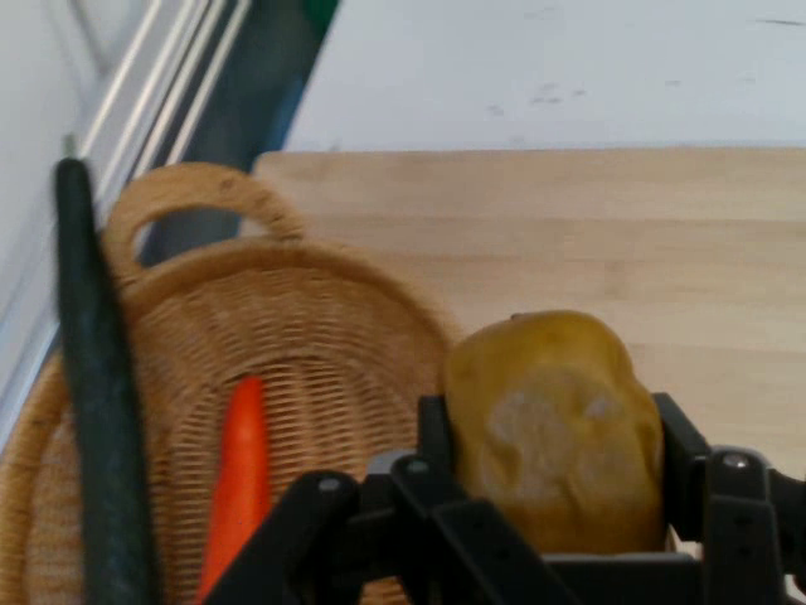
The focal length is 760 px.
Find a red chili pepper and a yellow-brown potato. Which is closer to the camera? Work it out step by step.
Red chili pepper: at (238, 479), depth ~ 40.1 cm
Yellow-brown potato: at (556, 422), depth ~ 15.0 cm
Depths: 15.0 < 40.1
Closer to the camera: yellow-brown potato
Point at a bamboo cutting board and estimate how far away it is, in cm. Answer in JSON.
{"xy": [605, 238], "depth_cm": 43.7}
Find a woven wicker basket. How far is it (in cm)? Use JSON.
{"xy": [340, 315], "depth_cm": 41.7}
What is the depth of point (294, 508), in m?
0.125
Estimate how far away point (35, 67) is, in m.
0.546
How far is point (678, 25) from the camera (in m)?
0.486
